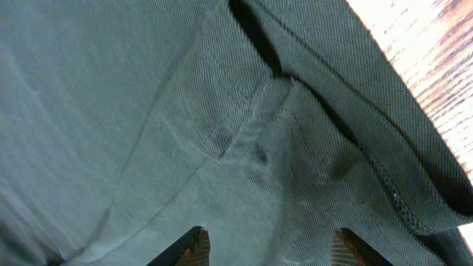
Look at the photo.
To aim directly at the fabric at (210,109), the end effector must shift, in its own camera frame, up.
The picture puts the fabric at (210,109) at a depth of 126 millimeters.
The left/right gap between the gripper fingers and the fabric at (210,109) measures 27 millimeters left.
